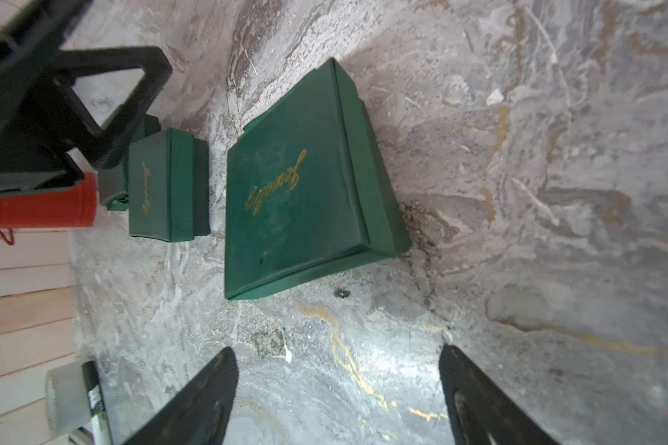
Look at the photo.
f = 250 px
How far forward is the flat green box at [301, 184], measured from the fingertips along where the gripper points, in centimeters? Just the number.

4.2

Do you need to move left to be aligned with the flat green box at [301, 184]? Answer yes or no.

yes

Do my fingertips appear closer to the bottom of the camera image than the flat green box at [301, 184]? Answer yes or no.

yes

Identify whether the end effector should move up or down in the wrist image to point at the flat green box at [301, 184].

up

